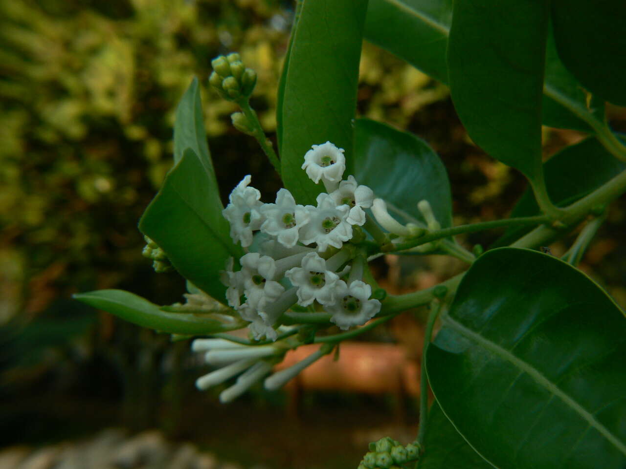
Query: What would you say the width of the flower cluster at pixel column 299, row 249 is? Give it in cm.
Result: 2.9 centimeters
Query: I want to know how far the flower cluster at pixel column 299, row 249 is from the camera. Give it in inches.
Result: 5.0 inches
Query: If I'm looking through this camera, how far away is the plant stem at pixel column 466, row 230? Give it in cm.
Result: 12.9 centimeters
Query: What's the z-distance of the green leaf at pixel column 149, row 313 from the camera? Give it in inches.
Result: 5.2 inches
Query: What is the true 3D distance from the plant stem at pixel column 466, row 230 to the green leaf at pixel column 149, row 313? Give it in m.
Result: 0.058 meters
